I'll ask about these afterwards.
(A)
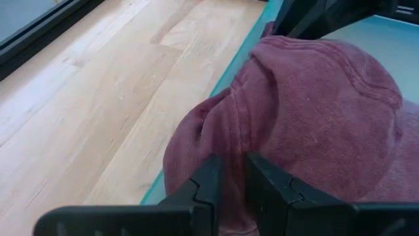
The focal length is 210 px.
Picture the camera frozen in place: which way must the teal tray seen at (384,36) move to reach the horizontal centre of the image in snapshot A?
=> left
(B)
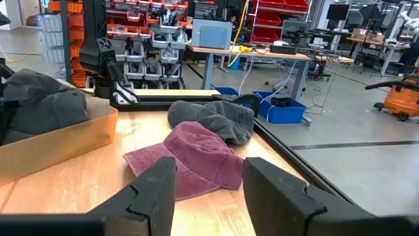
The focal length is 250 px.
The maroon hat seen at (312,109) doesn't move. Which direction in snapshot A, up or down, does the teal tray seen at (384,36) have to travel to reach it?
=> down
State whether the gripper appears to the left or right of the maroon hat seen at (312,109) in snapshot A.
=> left
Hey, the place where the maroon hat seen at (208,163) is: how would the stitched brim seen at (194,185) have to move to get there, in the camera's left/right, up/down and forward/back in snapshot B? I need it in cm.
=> right 2.3 cm, up 3.3 cm and forward 0.9 cm
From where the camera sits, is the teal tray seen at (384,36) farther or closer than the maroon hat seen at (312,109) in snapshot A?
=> farther
